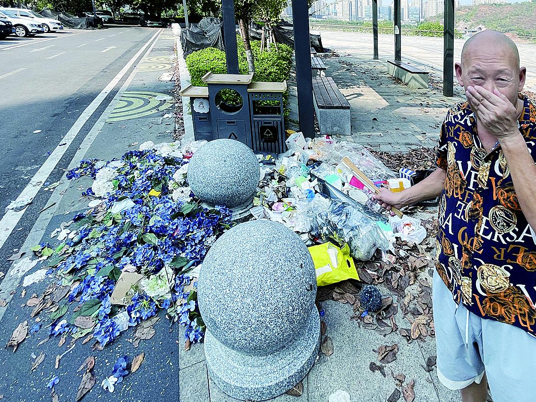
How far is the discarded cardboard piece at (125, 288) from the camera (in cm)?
327.5
